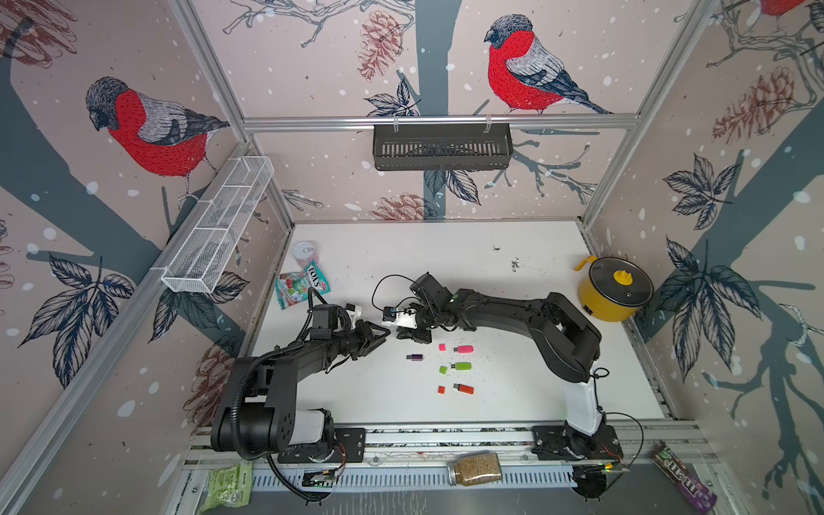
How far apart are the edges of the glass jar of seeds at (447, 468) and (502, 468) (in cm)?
11.8
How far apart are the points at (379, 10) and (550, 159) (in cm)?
69.3
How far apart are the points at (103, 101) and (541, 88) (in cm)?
100.2
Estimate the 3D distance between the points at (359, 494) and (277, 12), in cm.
113.7
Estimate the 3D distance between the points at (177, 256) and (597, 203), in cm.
132.2
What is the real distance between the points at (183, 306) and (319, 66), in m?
0.707
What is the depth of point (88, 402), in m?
0.491
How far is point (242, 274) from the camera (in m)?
0.980
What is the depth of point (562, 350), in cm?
50.5
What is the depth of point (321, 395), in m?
0.822
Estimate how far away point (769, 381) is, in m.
0.595
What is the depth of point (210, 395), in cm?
82.2
